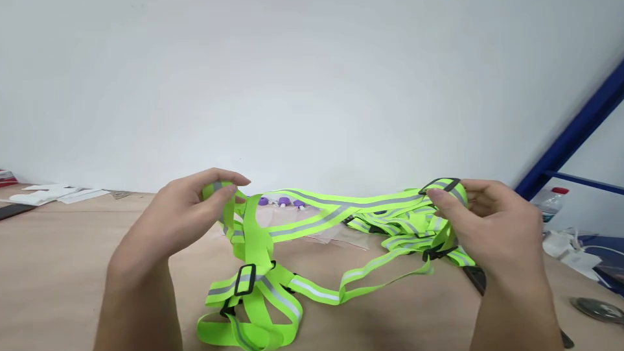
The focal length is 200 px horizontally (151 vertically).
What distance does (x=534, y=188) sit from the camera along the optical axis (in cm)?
70.8

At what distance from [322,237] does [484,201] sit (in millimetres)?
374

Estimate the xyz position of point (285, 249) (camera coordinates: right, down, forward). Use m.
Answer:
(-0.066, 0.244, 0.479)

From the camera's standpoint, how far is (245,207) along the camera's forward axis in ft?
0.946

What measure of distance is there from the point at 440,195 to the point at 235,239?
0.263 metres

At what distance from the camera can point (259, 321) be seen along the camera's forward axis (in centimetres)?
28.6

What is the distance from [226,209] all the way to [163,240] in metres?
0.095

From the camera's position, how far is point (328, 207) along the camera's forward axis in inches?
12.60

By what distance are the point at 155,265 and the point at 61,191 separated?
36.92 inches

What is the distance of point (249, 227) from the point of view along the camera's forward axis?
0.929 ft

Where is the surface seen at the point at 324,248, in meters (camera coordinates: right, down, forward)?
(0.030, 0.239, 0.485)

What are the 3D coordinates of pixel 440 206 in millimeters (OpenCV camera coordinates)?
(133, 44, 223)

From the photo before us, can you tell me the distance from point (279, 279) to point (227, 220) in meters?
0.239

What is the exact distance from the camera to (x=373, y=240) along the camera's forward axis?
1.823 feet

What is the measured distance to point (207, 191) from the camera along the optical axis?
22.2 centimetres

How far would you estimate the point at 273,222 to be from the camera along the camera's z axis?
1.873 feet

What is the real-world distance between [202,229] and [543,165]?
94.7 cm

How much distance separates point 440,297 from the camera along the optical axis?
38.7cm
